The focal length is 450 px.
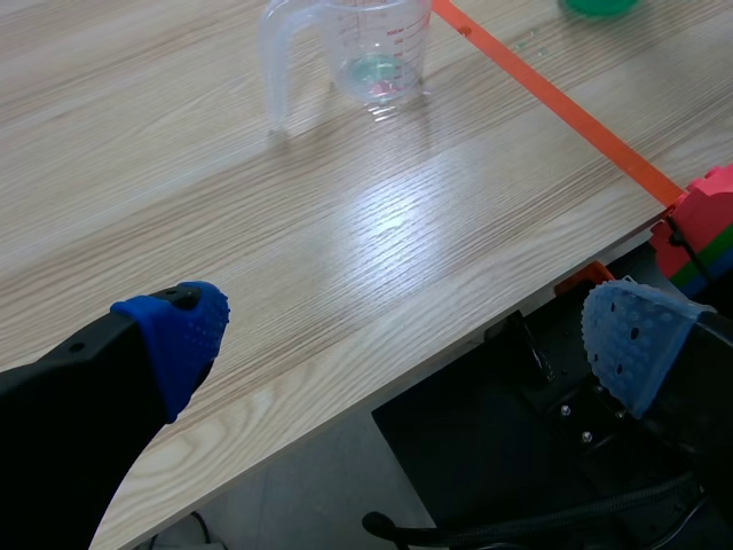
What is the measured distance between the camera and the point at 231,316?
11.09 inches

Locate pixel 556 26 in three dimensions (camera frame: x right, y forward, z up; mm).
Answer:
(162, 387, 224)

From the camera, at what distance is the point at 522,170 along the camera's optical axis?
31.9cm

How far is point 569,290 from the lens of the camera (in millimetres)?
505

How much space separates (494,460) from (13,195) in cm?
47.8

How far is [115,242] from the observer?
31.4cm

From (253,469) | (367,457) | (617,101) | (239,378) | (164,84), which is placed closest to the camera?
(253,469)

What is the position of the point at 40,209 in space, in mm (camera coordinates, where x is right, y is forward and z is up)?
(-245, 332, 56)

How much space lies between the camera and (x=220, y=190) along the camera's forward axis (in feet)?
1.08

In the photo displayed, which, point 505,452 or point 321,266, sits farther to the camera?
point 505,452

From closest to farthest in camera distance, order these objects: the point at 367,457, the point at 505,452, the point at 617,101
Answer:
the point at 617,101 < the point at 505,452 < the point at 367,457

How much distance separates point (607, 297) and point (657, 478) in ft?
1.35

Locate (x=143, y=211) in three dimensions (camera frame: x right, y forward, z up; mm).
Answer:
(-164, 325, 53)

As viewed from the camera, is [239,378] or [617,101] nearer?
[239,378]

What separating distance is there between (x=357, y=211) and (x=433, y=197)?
5.3cm

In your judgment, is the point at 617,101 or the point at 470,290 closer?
the point at 470,290

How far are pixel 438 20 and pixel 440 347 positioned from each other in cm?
30.9

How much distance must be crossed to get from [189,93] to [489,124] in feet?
0.82

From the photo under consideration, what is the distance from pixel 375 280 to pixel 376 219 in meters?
0.05

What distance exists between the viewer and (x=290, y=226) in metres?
0.31

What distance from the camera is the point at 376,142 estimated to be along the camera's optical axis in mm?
340

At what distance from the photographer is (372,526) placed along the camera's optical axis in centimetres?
49.3

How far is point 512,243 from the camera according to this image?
292 millimetres
